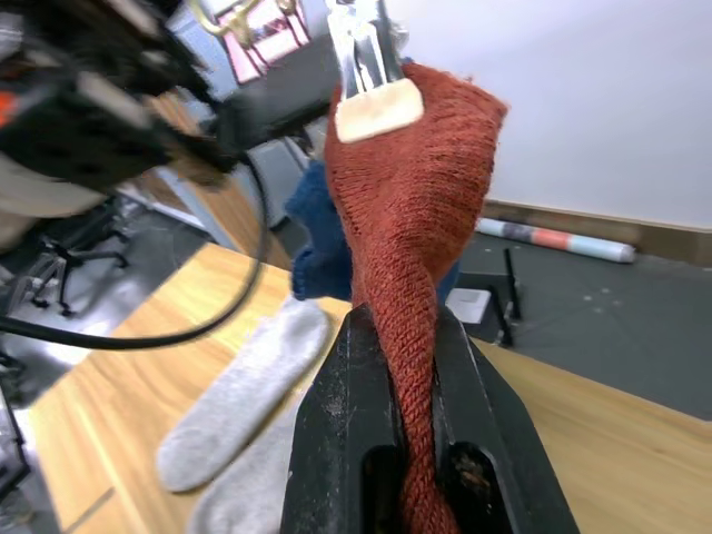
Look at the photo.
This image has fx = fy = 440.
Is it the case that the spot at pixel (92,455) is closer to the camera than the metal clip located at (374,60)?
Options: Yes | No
No

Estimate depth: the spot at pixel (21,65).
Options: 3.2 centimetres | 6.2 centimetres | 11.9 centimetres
11.9 centimetres

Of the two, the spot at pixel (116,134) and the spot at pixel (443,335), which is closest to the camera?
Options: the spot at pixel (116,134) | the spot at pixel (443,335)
the spot at pixel (443,335)

